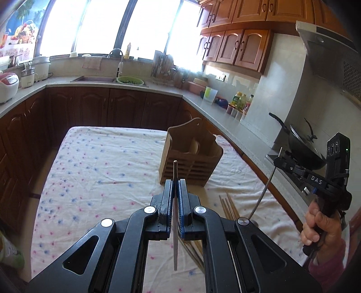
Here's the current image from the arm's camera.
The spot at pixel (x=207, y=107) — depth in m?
1.140 m
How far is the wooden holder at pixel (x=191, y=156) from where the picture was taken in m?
0.341 m
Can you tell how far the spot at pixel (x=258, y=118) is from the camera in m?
0.883 m
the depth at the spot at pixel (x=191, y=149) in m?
0.372 m
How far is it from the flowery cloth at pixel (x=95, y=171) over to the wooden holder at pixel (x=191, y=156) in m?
0.267 m
